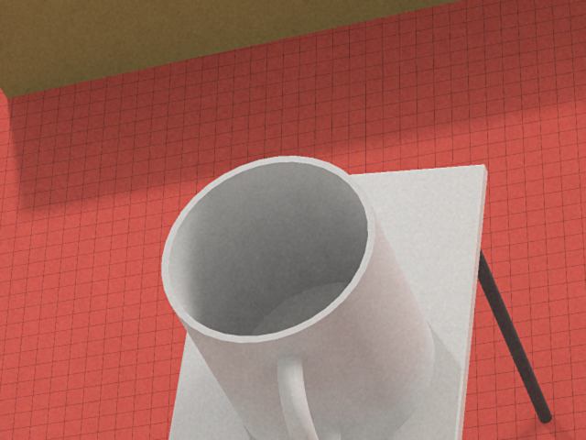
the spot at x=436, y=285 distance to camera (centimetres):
113
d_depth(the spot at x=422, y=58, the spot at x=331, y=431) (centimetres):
38
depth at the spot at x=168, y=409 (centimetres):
137
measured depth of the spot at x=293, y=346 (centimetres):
102
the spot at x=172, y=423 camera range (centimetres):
112
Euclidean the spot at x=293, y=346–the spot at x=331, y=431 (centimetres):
6
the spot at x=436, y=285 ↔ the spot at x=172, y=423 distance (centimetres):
13
